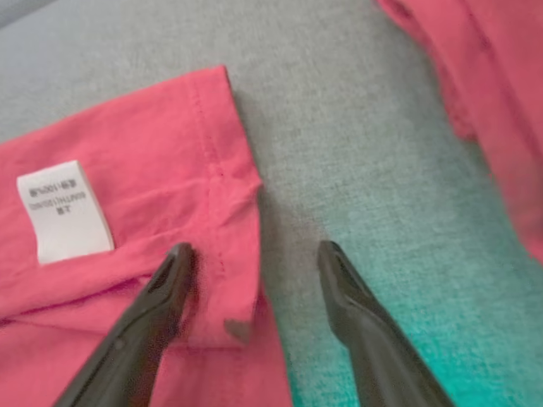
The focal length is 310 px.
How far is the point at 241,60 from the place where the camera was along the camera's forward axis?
0.14 m

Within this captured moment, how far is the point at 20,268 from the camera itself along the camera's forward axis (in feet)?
0.35

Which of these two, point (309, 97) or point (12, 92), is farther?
point (12, 92)

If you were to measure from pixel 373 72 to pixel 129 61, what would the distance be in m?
0.13

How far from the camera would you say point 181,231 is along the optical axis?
0.10 m

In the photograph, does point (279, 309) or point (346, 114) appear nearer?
point (279, 309)

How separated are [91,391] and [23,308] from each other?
2.37 inches

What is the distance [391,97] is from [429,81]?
0.049 feet

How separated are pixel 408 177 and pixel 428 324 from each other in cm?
4.5

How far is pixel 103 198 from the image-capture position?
11.0 centimetres

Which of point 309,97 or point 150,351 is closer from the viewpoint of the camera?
point 150,351

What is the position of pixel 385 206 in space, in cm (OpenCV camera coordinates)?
(3.6, 0.1, 10.3)

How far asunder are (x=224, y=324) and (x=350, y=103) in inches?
3.57

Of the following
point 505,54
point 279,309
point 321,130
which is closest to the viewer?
point 505,54

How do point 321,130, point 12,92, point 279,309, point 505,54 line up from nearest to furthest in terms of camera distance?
point 505,54 → point 279,309 → point 321,130 → point 12,92

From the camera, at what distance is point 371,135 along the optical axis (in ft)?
0.37

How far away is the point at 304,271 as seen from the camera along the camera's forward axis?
0.327 feet

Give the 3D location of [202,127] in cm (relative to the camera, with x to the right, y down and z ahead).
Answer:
(-2.5, -2.8, 11.4)

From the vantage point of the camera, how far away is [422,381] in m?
0.07

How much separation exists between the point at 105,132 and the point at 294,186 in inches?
3.08

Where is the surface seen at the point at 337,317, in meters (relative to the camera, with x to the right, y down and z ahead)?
(0.017, 0.029, 0.081)

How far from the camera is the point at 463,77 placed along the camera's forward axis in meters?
0.07

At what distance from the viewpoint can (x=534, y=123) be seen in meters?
0.07
